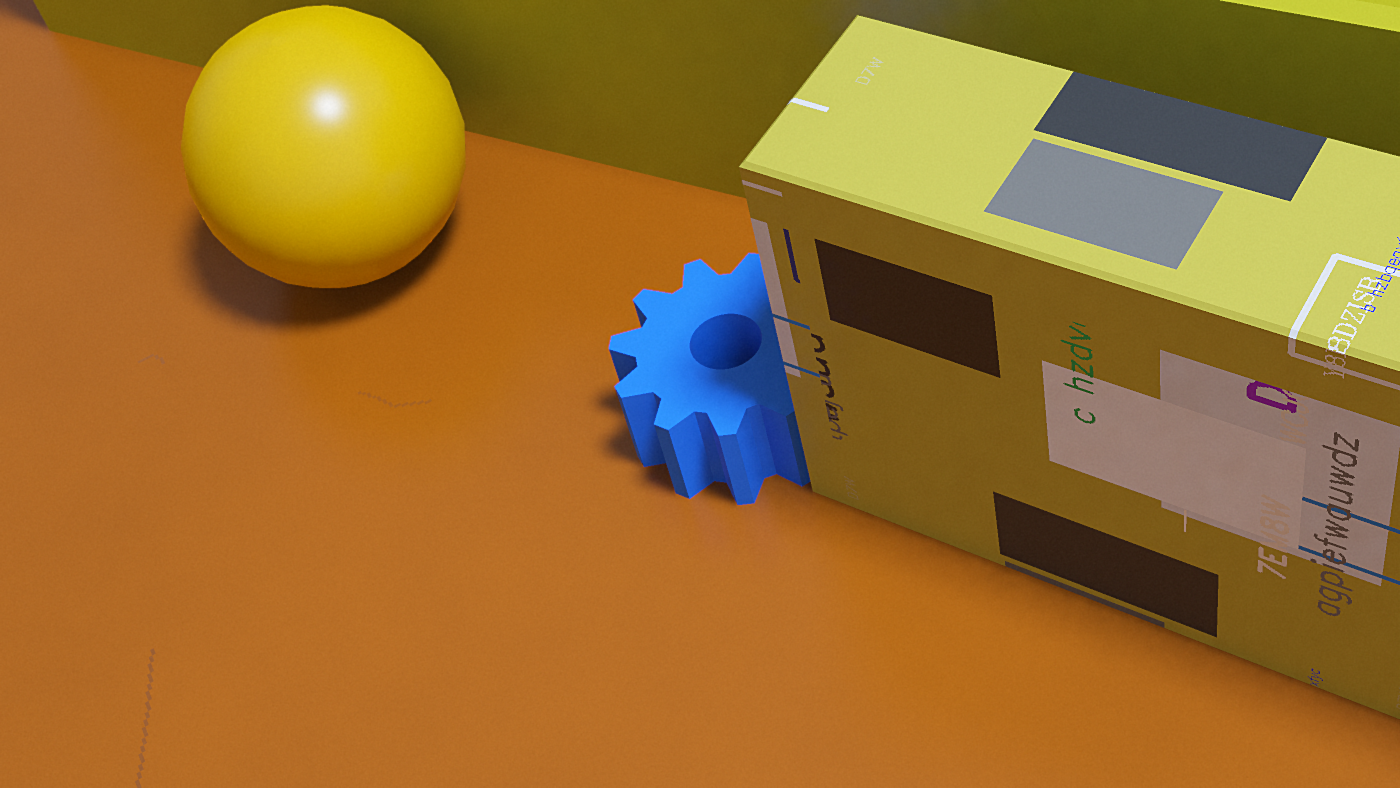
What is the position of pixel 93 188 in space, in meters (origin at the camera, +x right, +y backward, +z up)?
(-0.138, -0.462, 0.047)

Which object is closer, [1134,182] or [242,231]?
[1134,182]

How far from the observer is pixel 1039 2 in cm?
34.3

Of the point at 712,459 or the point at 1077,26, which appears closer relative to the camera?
the point at 1077,26

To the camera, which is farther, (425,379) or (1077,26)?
(425,379)

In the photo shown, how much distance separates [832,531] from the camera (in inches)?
14.34

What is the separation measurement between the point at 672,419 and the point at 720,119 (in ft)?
0.248

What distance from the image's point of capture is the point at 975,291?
29.8 cm

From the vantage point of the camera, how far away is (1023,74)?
0.308 meters

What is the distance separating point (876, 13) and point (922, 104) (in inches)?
2.38

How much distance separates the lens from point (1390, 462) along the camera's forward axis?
27.6cm

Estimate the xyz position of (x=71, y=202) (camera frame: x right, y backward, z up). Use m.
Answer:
(-0.142, -0.460, 0.043)

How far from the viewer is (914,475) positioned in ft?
1.135

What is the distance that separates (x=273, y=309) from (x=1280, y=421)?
0.224 m

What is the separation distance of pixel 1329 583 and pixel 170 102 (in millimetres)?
295

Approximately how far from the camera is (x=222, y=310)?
42.9cm

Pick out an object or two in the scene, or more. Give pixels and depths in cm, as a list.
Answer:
- ball (323, 147): 38.4 cm

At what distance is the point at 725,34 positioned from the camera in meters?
0.386
